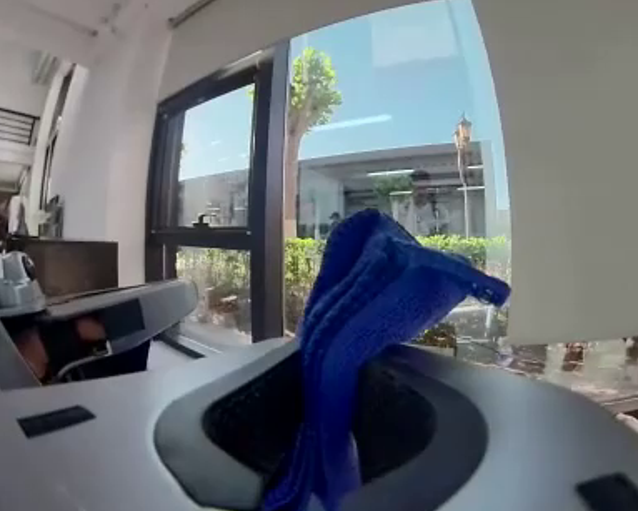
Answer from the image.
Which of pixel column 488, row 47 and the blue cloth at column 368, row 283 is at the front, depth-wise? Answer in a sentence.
The blue cloth at column 368, row 283 is closer to the camera.

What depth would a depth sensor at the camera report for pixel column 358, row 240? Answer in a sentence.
I'd say 10.2 cm.

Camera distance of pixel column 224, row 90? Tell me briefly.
113.6 cm from the camera.

